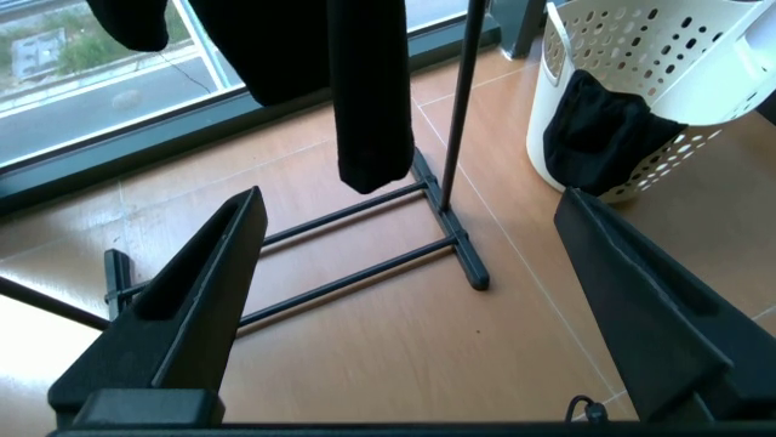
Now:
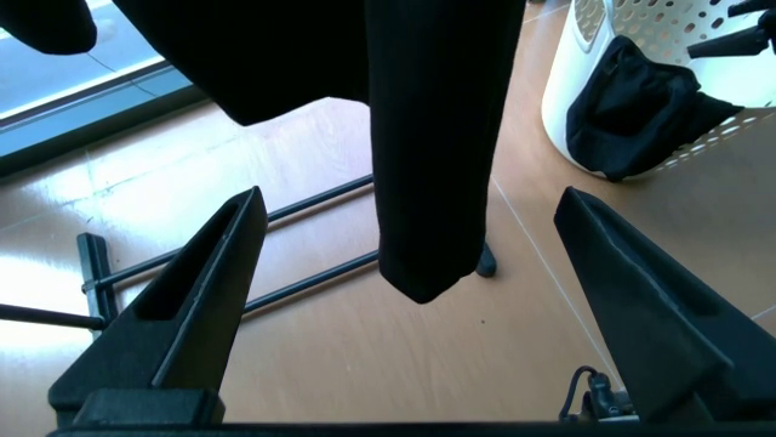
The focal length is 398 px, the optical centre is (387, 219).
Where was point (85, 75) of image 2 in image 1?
[125, 116]
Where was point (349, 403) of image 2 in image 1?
[351, 408]
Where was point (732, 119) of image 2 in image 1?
[683, 137]
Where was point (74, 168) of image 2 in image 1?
[106, 194]
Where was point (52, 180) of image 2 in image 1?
[86, 205]
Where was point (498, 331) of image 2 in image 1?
[493, 340]
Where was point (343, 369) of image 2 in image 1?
[346, 375]
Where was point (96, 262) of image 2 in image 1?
[119, 275]
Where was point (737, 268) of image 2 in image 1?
[715, 282]
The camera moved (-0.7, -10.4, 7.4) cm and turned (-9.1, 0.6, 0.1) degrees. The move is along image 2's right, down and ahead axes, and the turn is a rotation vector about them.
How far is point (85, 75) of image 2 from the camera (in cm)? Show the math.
Same point in image 1: (125, 116)
Lens distortion: small
Corrected for the turn = (125, 116) rotated by (9.1, -0.6, -0.1) degrees = (104, 44)
Parallax in y = 44 - 75 = -31 px
Pixels from centre = 44 - 219 = -175 px
Depth = (focal length · move down - pixels from centre · move ahead) / parallax = (398 · (-10.4) - (-175) · 7.4) / (-31) = (-4139.2 - (-1295)) / (-31) = -2844.2 / (-31) = 91.7 cm
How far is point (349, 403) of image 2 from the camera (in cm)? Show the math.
Same point in image 1: (351, 408)
Lens distortion: small
Corrected for the turn = (351, 408) rotated by (9.1, -0.6, -0.1) degrees = (349, 336)
Parallax in y = 336 - 403 = -67 px
Pixels from centre = 336 - 219 = 117 px
Depth = (focal length · move down - pixels from centre · move ahead) / parallax = (398 · (-10.4) - 117 · 7.4) / (-67) = (-4139.2 - 865.8) / (-67) = -5005 / (-67) = 74.7 cm
